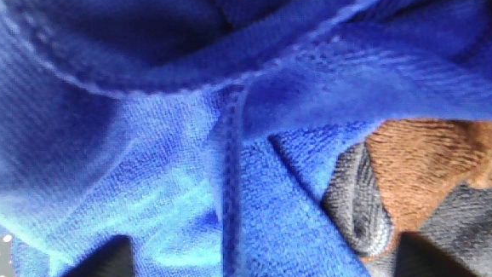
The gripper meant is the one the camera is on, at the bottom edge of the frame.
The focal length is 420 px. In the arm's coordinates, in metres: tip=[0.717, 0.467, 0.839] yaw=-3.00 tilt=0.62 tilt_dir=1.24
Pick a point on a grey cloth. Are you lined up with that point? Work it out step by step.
Grey cloth: pixel (358, 197)
Where the gripper would land, going straight down: (262, 264)
Offset right in the image ≈ 0.023 m
Offset up in the image ≈ -0.013 m, ignoring height (the point only appears above the landing spot because of the viewpoint)
Image right, in the arm's axes = (cos(yaw), sin(yaw)) = (cos(-3.00), sin(-3.00)) = (-0.990, -0.141)
Image up, in the arm's axes = (-sin(yaw), cos(yaw)) = (0.141, -0.990)
Move = offset right × image right + offset up × image up = 0.023 × (-0.990, -0.141) + (-0.013) × (0.141, -0.990) = (-0.025, 0.010) m
New position = tip + move = (0.717, 0.467) + (-0.025, 0.010) = (0.692, 0.477) m
Distance to move = √((-0.025)² + 0.010²) = 0.027 m
Lined up (within 0.02 m)? 0.027 ≥ 0.02, so no
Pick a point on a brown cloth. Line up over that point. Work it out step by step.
Brown cloth: pixel (452, 159)
Where the gripper would land, going straight down: (262, 264)
Offset right in the image ≈ 0.045 m
Offset up in the image ≈ 0.013 m
Image right, in the arm's axes = (cos(yaw), sin(yaw)) = (cos(-3.00), sin(-3.00)) = (-0.990, -0.141)
Image up, in the arm's axes = (-sin(yaw), cos(yaw)) = (0.141, -0.990)
Move = offset right × image right + offset up × image up = 0.045 × (-0.990, -0.141) + 0.013 × (0.141, -0.990) = (-0.043, -0.019) m
New position = tip + move = (0.717, 0.467) + (-0.043, -0.019) = (0.674, 0.448) m
Distance to move = √((-0.043)² + (-0.019)²) = 0.047 m
Lined up already (within 0.02 m)? 0.047 ≥ 0.02, so no
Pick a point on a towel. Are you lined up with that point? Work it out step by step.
Towel: pixel (163, 181)
Where the gripper would land, going straight down: (262, 264)
Offset right in the image ≈ -0.048 m
Offset up in the image ≈ -0.017 m, ignoring height (the point only appears above the landing spot because of the viewpoint)
Image right, in the arm's axes = (cos(yaw), sin(yaw)) = (cos(-3.00), sin(-3.00)) = (-0.990, -0.141)
Image up, in the arm's axes = (-sin(yaw), cos(yaw)) = (0.141, -0.990)
Move = offset right × image right + offset up × image up = -0.048 × (-0.990, -0.141) + (-0.017) × (0.141, -0.990) = (0.045, 0.024) m
New position = tip + move = (0.717, 0.467) + (0.045, 0.024) = (0.762, 0.491) m
Distance to move = √(0.045² + 0.024²) = 0.051 m
Lined up (within 0.02 m)? 0.051 ≥ 0.02, so no
